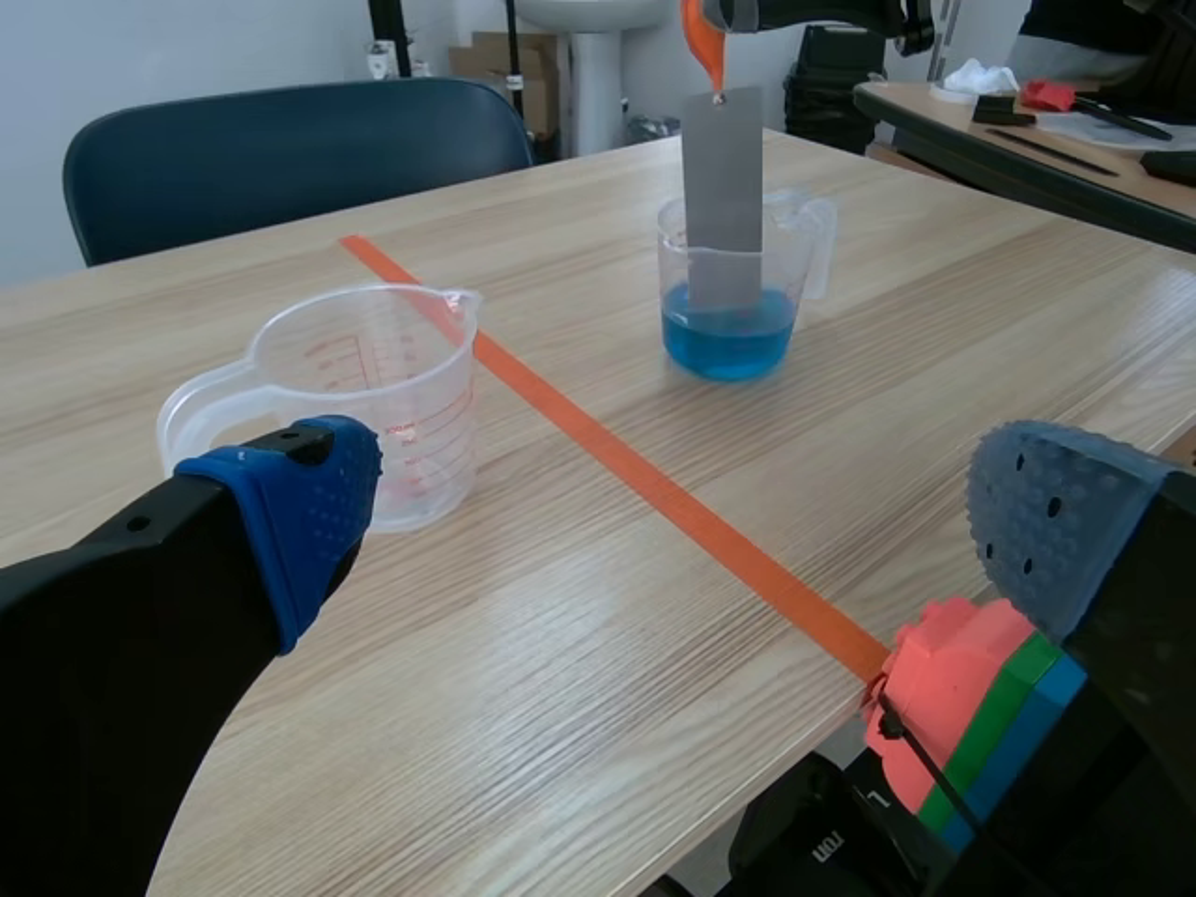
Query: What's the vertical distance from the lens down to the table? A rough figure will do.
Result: 233 mm
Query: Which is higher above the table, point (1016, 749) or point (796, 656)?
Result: point (1016, 749)
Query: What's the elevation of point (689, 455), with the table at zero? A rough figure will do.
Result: 0 mm
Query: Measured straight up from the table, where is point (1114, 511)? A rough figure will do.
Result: 180 mm
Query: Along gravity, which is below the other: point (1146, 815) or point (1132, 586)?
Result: point (1146, 815)
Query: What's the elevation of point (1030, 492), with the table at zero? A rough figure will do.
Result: 173 mm
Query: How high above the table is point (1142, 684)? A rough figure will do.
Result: 166 mm
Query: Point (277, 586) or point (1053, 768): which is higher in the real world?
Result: point (277, 586)
